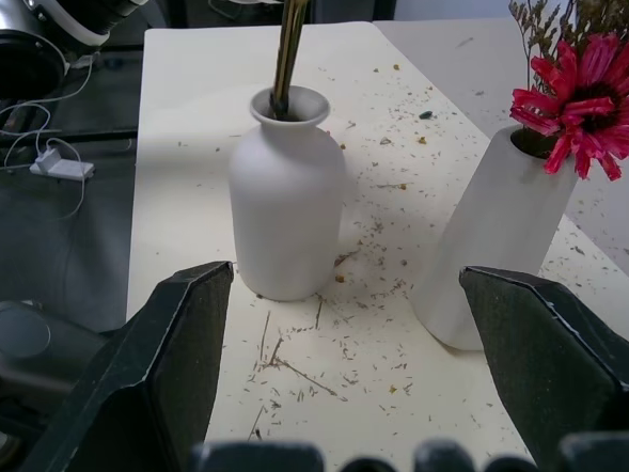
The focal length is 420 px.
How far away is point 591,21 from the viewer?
0.165 metres

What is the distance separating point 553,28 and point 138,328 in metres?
0.205

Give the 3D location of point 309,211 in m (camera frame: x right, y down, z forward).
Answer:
(-0.003, -0.014, 0.252)

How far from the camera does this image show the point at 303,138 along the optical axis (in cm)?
23.6

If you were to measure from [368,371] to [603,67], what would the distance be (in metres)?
0.209

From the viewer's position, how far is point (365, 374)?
10.90 inches

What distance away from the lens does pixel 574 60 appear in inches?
6.55

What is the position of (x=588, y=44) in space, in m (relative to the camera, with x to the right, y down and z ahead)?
(0.108, -0.075, 0.163)

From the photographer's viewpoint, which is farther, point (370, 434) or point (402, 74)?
point (402, 74)

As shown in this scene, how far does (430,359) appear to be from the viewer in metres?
0.288

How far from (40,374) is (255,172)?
329 mm

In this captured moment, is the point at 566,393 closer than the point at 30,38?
Yes

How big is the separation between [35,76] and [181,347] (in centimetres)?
34.0

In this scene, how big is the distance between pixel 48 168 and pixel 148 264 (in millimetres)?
1556

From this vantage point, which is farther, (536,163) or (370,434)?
(370,434)

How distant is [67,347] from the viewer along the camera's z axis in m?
0.422

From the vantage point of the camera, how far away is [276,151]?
0.236m

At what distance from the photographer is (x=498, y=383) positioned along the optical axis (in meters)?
0.088

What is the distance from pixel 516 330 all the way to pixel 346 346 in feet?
0.717

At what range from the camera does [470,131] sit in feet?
1.675

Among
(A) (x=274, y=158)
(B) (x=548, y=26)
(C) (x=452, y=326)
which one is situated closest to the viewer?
(B) (x=548, y=26)

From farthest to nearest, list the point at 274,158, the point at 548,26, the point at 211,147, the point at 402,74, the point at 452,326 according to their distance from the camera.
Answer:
the point at 402,74
the point at 211,147
the point at 452,326
the point at 274,158
the point at 548,26

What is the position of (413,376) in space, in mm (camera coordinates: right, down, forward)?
(66, 93, 278)
